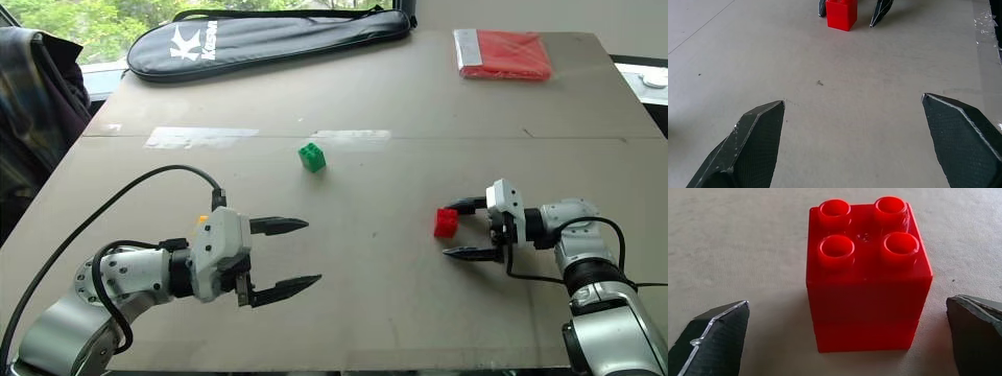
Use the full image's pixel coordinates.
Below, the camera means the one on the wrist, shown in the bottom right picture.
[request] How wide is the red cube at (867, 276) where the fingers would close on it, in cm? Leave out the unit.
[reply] 3.4
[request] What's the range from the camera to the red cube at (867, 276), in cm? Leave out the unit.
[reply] 7.5
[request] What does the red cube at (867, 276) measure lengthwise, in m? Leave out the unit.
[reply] 0.048
